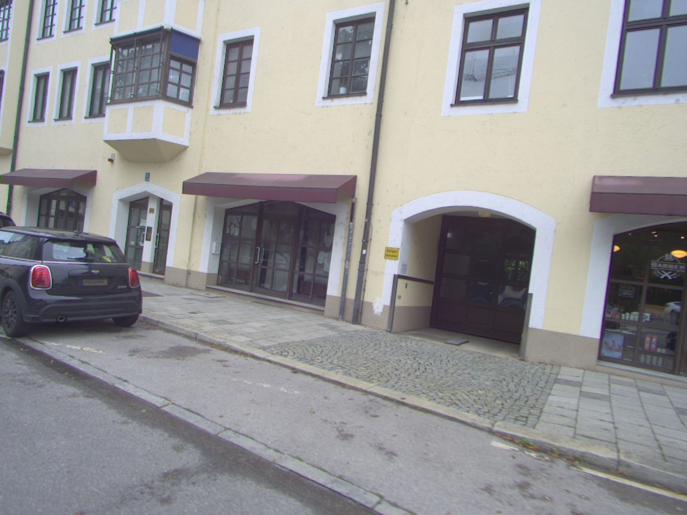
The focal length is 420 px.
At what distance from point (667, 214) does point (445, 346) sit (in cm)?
416

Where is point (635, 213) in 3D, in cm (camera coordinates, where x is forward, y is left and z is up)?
(656, -448, 64)

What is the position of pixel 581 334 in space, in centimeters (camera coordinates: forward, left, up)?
(750, -419, -132)

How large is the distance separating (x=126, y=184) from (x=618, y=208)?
44.2 ft

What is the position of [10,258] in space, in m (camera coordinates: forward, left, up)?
(5.96, 4.73, -0.01)

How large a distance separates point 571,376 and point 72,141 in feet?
56.0

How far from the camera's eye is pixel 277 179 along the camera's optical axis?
10.5 meters

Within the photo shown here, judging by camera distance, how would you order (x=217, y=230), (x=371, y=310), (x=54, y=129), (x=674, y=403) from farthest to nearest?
(x=54, y=129), (x=217, y=230), (x=371, y=310), (x=674, y=403)

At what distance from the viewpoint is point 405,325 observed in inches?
390

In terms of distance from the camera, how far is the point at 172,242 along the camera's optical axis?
41.2 feet

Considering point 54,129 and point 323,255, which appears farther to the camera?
point 54,129

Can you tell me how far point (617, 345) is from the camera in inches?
302

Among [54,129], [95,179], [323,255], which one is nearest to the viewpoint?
[323,255]

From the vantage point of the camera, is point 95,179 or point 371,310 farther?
point 95,179

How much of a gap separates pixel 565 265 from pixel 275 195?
6229mm

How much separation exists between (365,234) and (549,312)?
4009 millimetres

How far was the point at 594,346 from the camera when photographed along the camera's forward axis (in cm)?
736

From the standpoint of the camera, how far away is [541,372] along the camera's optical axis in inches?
279

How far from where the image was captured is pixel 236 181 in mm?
10811

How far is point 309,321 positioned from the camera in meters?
9.04

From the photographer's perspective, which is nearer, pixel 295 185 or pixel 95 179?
pixel 295 185

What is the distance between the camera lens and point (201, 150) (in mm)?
12238

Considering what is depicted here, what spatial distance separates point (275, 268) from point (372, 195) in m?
3.46
